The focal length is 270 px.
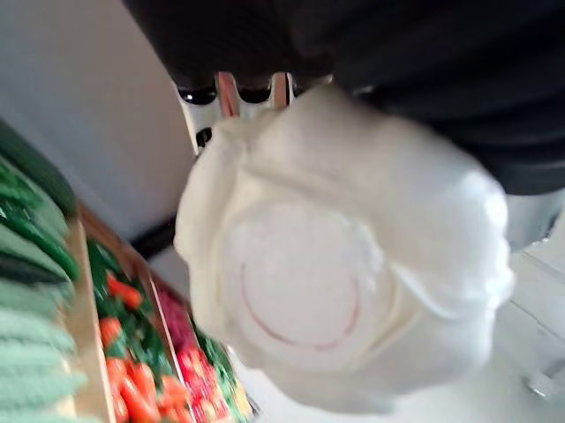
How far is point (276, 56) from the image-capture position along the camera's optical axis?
0.226 feet

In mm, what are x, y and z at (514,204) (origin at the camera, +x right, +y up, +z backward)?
(82, 6, -98)

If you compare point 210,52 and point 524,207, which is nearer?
point 210,52

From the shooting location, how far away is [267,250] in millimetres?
62

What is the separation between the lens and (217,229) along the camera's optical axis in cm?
6.8

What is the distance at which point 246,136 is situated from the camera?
71 millimetres

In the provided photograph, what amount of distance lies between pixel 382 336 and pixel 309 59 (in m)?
0.07

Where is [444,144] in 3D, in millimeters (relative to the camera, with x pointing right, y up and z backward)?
(32, 15, -55)

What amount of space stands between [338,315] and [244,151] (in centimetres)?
4.7

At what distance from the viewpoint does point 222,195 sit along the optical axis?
6.9cm

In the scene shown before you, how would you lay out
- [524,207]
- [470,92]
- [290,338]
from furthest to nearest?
[524,207] → [290,338] → [470,92]

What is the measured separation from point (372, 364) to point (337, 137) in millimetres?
54

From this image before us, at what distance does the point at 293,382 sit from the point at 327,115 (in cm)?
6.9

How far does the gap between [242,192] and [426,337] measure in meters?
0.05

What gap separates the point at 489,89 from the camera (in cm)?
4.3

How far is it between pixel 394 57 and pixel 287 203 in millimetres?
34

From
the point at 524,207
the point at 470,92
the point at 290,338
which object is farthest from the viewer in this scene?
the point at 524,207

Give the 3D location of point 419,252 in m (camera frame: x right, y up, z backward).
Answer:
(0.028, -0.007, -0.057)

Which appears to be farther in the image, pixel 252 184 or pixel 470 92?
pixel 252 184

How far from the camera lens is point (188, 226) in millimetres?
74

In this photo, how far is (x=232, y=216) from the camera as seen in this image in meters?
0.07

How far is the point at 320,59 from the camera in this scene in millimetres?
66
